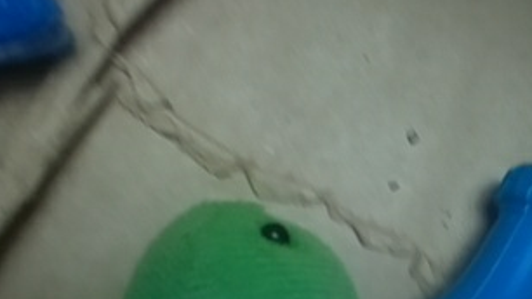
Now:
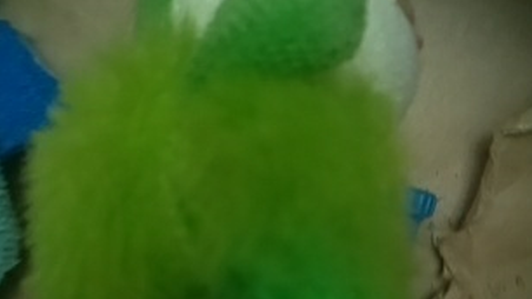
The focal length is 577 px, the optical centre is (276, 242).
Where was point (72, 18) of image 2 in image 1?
out of view
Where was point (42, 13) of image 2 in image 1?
out of view
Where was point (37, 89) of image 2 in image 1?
out of view
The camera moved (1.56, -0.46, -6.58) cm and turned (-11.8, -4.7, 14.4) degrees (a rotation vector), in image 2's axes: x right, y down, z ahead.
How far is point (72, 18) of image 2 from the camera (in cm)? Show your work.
Same point in image 1: out of view, so can't triangulate
Depth by eye ≈ 14.9 cm
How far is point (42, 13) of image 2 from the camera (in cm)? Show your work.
Same point in image 1: out of view, so can't triangulate
Depth by eye ≈ 14.9 cm
